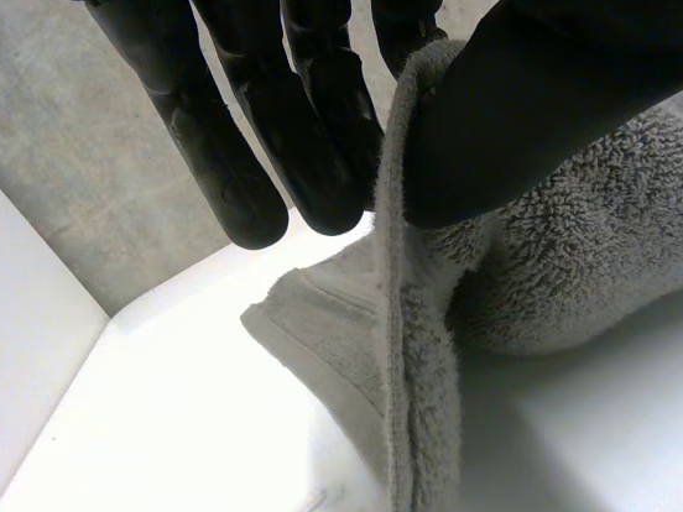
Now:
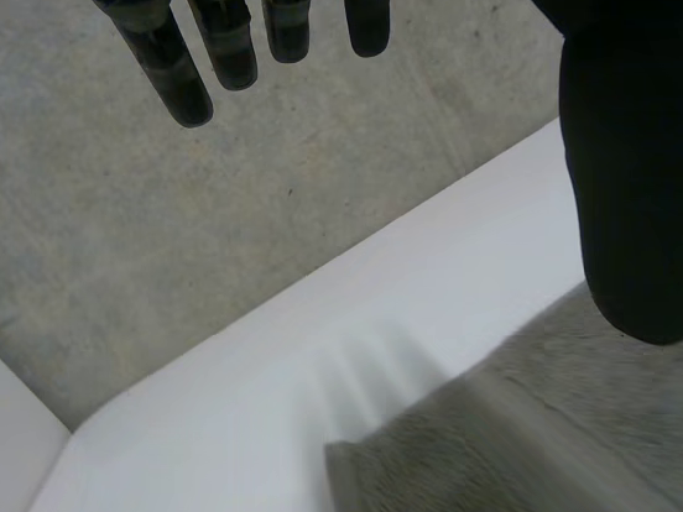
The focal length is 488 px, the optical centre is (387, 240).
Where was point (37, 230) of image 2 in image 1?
[84, 159]
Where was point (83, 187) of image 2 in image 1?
[119, 126]
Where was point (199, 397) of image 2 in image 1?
[208, 286]
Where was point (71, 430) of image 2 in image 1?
[110, 316]
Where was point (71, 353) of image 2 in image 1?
[109, 257]
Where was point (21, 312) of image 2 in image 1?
[72, 222]
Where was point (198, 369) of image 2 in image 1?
[207, 271]
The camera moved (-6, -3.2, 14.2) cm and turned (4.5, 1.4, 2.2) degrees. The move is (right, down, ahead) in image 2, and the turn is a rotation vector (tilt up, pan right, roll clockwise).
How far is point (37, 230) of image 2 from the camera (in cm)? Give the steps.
Same point in image 1: (84, 159)
Lens distortion: small
Without the rotation = (84, 159) rotated by (-4.5, -1.4, -2.2) degrees = (68, 209)
Parallax in x = 68 - 37 = 31 px
Pixels from centre = 68 - 387 = -319 px
Depth = (focal length · move right - pixels from centre · move ahead) / parallax = (488 · (-6) - (-319) · 14.2) / 31 = (-2928 - (-4529.8)) / 31 = 1601.8 / 31 = 51.7 cm
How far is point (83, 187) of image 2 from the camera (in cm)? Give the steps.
Same point in image 1: (119, 126)
Lens distortion: small
Without the rotation = (119, 126) rotated by (-4.5, -1.4, -2.2) degrees = (104, 175)
Parallax in x = 104 - 83 = 21 px
Pixels from centre = 104 - 387 = -283 px
Depth = (focal length · move right - pixels from centre · move ahead) / parallax = (488 · (-6) - (-283) · 14.2) / 21 = (-2928 - (-4018.6)) / 21 = 1090.6 / 21 = 51.9 cm
